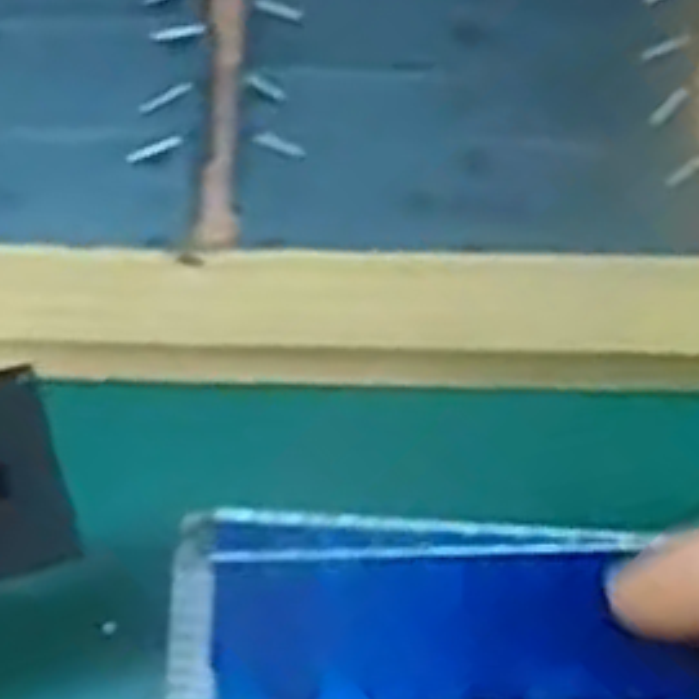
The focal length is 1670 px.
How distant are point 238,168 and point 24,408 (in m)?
0.109

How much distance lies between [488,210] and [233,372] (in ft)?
0.196

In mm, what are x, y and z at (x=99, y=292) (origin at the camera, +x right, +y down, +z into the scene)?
(-46, -10, 312)

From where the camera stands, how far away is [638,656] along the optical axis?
27.3 cm

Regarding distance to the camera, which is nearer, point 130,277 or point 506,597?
point 506,597

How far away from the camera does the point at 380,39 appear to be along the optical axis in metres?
0.343

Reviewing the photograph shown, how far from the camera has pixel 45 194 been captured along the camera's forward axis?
0.335 metres

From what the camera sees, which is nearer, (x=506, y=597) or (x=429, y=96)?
(x=506, y=597)

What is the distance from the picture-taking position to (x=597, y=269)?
313 millimetres

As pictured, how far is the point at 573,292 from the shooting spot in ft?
1.026

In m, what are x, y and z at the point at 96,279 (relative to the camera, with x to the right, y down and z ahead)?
(-0.047, -0.013, 0.312)

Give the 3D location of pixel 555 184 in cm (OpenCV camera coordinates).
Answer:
(4.1, -3.3, 33.2)

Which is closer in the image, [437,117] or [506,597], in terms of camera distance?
[506,597]

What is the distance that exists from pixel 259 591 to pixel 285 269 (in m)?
0.065

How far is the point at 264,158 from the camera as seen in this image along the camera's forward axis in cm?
33.4

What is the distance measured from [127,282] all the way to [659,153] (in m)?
0.108

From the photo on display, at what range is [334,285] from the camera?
312 millimetres

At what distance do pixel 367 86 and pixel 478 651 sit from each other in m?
0.122

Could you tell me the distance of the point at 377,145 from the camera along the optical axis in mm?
334

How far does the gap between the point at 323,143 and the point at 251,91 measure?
0.019 m

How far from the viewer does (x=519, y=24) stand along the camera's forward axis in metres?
0.344
